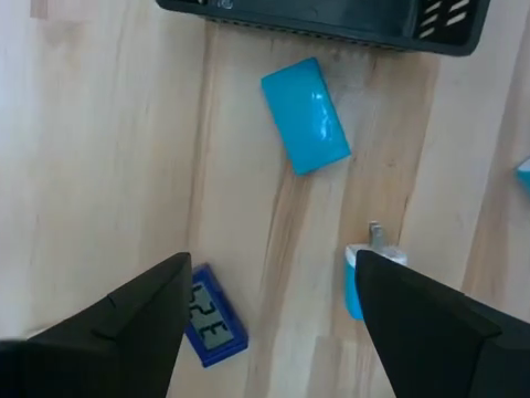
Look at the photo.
Query: What about the teal block at 306,116, within 9.9 cm of the jaw tips?
Result: No
Query: Would moving the gripper 20 cm in its pointing direction leave it still before the blue clock at 215,318?
Result: No
Query: sideways and vertical correction to aim the gripper at the blue clock at 215,318 in centimeters? A rough figure will do. Answer in a sentence.
Result: Getting the TCP in line with the blue clock at 215,318 takes 3 cm to the left and 10 cm down.
